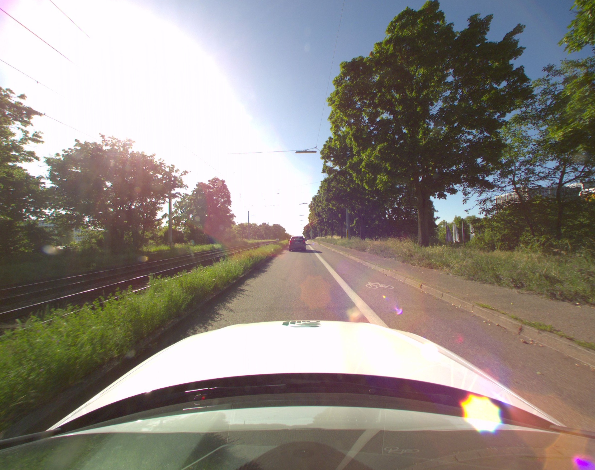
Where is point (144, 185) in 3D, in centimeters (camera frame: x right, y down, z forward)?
(-1677, -542, 2523)

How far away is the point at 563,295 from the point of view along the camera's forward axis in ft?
15.5

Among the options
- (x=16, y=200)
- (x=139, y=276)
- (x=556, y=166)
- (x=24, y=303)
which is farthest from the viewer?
(x=16, y=200)

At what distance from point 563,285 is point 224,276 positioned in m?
7.81

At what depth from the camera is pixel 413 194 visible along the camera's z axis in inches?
480

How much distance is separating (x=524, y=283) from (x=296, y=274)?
21.3 ft

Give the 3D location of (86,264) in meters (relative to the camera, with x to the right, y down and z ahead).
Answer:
(-10.15, 1.39, 11.08)

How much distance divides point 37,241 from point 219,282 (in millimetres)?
30800

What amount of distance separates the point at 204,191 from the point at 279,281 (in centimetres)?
4646

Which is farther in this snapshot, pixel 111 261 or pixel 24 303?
pixel 111 261

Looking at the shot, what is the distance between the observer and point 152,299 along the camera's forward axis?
345 cm

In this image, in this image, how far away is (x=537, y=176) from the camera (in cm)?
1132

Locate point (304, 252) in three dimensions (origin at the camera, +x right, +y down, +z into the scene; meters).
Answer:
(0.59, 1.54, 20.07)

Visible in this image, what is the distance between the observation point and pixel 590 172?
9.65 m

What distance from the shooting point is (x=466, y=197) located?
47.6ft

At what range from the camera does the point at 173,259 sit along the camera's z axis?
53.5 feet

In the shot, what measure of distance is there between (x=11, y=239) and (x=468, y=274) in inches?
1368

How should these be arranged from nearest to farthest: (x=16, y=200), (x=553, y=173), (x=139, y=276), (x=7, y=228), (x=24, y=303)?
1. (x=24, y=303)
2. (x=139, y=276)
3. (x=553, y=173)
4. (x=16, y=200)
5. (x=7, y=228)

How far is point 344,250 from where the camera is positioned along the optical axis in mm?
20490

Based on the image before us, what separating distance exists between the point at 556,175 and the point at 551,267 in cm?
872

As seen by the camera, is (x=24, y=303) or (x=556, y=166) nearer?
(x=24, y=303)

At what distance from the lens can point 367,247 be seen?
687 inches

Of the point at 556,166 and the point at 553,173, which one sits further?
the point at 553,173
